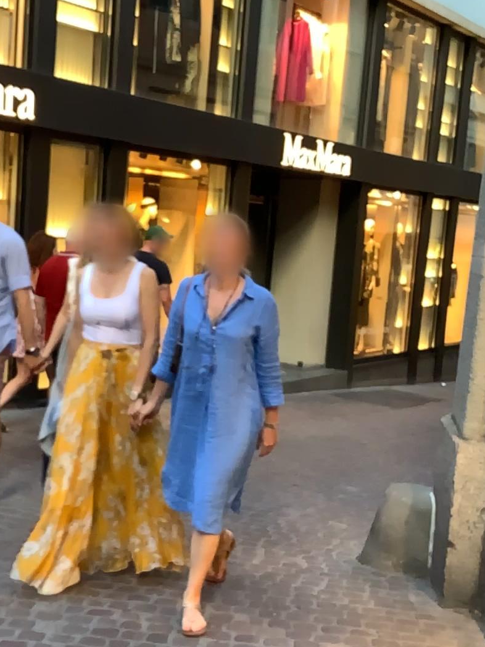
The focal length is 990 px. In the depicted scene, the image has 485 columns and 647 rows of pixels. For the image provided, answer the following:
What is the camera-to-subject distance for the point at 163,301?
4117 mm

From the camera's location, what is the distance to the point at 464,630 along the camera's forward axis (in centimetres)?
395

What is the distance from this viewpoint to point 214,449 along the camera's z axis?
392 cm

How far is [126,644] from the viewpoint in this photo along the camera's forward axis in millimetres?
3485

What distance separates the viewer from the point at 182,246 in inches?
164

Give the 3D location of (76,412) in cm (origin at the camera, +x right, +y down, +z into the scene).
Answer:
(-70, 38, 414)

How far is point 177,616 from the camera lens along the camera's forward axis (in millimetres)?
3755

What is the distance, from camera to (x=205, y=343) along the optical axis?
3.88 m

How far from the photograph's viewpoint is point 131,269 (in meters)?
4.17

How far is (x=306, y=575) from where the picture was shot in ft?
14.6
